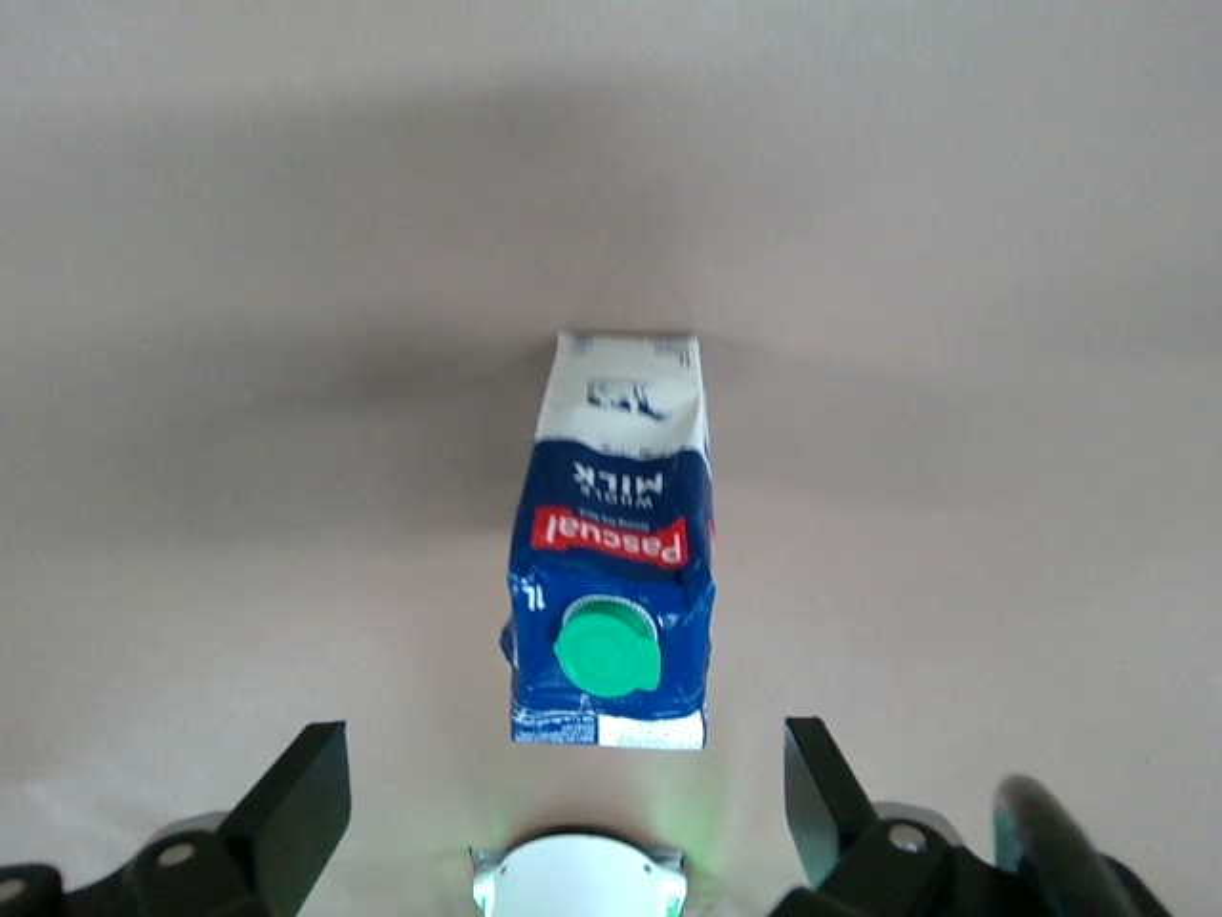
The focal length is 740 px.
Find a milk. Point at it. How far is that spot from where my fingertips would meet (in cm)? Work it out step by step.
Where the fingertips would meet: pixel (567, 730), depth ≈ 16.4 cm
Milk: pixel (611, 572), depth ≈ 25.0 cm
Forward = object depth − fingertip depth = 25.0 − 16.4 = 8.6 cm
Right of the fingertips ≈ 1.0 cm
Down from the fingertips ≈ -2.2 cm
Straight-line distance = √(forward² + right² + down²) = √(8.6² + 1.0² + (-2.2)²) = 8.9 cm
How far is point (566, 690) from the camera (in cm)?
25.5
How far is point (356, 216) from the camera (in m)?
0.369
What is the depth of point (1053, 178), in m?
0.352
